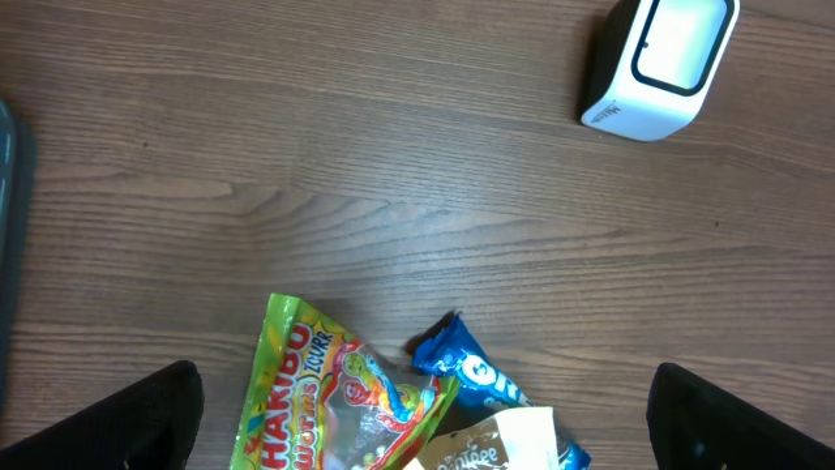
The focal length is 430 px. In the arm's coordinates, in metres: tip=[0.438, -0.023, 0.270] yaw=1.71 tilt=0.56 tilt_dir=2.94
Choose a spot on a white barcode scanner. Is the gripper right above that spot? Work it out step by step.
White barcode scanner: pixel (666, 37)
Where the gripper would land: (351, 294)
Error right in the picture ~ 0.249 m
Error up in the picture ~ 0.218 m
Picture right, in the arm's axes = (cos(yaw), sin(yaw)) = (cos(1.71), sin(1.71)) = (-0.139, 0.990)
Picture up, in the arm's axes = (-sin(yaw), cos(yaw)) = (-0.990, -0.139)
Move = error right * picture right + error up * picture up = 0.249 * (-0.139, 0.990) + 0.218 * (-0.990, -0.139) = (-0.250, 0.216) m
New position = tip + move = (0.438, -0.023) + (-0.250, 0.216) = (0.188, 0.193) m
Length of the move = sqrt((-0.250)**2 + 0.216**2) = 0.330 m
Lined up (within 0.02 m)? 0.330 >= 0.02, so no
